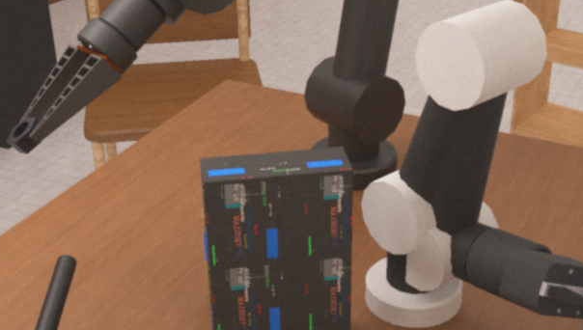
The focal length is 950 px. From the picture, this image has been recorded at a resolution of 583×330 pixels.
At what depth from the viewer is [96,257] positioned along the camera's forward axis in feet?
4.229

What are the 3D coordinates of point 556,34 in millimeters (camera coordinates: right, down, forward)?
(752, -372, 2681)

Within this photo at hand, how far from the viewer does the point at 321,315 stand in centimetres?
107.6

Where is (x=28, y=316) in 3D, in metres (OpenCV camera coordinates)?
(-0.322, 0.186, 1.174)

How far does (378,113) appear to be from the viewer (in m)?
1.398

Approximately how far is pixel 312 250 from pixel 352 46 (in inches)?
17.11

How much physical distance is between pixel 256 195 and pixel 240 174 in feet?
0.090

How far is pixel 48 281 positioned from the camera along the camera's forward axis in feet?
4.071

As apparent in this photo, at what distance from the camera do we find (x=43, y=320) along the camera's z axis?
3.243 feet

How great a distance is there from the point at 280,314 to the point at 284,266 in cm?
6.4

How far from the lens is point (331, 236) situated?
1029mm

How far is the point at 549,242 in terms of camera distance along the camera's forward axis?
1.297 meters

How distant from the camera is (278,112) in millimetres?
1693

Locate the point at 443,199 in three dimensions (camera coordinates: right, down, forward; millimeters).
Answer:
(169, 38, 1052)

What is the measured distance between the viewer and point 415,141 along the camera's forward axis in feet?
3.418

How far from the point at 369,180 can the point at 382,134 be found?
0.238 feet
